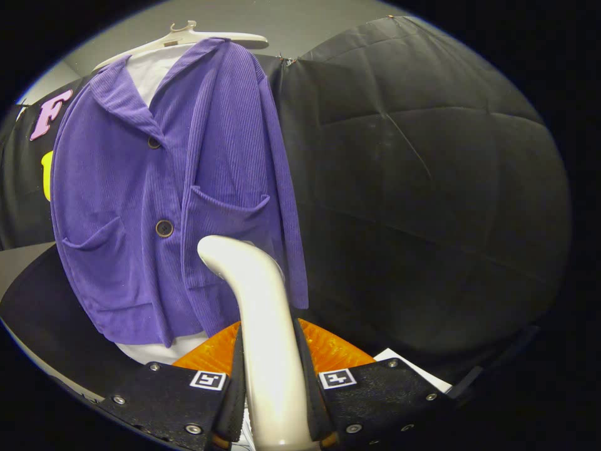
Looking through the camera, point (118,305) is about 18.2 centimetres away.
Of the two, point (265,371) and point (165,168), the one nearest the camera is point (265,371).
Point (179,238) has a depth from the camera of 21.1 centimetres.
Point (191,187) has a depth from the camera of 20.1 centimetres.
The depth of point (348,117) is 58.9 centimetres.
From point (179,238) to point (191,187) it is 7.1 centimetres.
Point (373,232) lies at roughly 60.7 centimetres from the camera.
